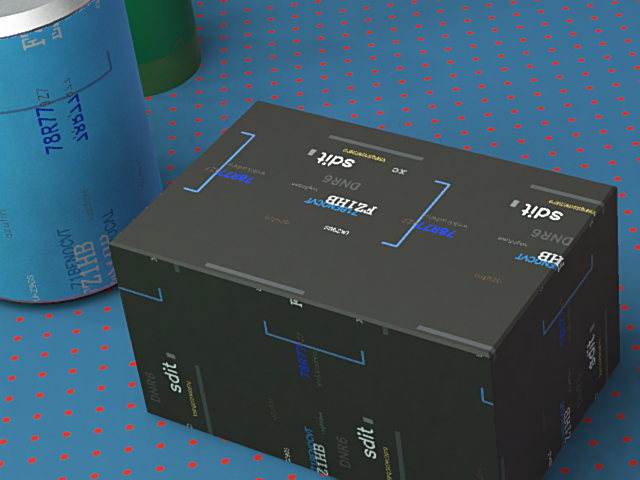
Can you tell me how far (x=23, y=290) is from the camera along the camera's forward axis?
60.1 cm

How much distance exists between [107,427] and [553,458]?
5.39 inches

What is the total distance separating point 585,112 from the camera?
66.3cm

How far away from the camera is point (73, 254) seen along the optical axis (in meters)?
0.59

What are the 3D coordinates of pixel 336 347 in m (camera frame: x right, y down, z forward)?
(0.004, 0.029, 0.492)

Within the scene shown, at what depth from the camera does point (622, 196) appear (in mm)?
620

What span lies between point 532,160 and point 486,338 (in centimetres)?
18.7

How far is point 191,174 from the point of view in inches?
21.29

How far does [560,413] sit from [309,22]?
26.9cm

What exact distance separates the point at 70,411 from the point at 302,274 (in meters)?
0.11

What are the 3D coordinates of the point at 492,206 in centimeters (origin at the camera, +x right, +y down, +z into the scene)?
(4.9, -0.9, 51.1)

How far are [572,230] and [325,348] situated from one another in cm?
7.5

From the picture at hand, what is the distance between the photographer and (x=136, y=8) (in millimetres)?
682

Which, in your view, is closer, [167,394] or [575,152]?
[167,394]

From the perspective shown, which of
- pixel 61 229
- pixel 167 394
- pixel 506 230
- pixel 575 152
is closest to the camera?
pixel 506 230

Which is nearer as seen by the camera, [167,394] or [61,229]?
[167,394]

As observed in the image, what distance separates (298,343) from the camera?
1.639 feet

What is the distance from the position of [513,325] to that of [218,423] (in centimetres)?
11.2

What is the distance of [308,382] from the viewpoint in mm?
507

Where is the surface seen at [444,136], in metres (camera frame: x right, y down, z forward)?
(0.045, -0.038, 0.661)

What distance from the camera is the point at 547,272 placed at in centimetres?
48.5

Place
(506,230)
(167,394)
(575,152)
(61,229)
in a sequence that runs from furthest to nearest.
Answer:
(575,152), (61,229), (167,394), (506,230)
